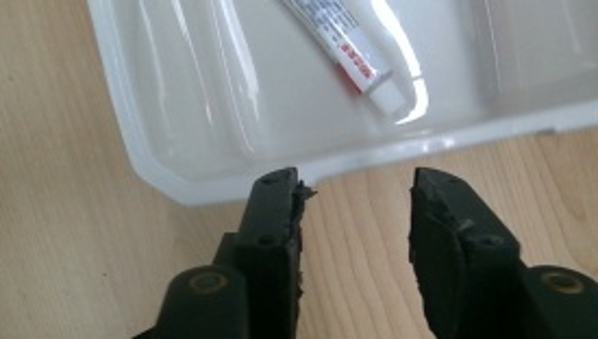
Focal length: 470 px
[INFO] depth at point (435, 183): 0.098m
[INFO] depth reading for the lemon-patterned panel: Not found
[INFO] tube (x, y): (316, 3)
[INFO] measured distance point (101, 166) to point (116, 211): 0.027m
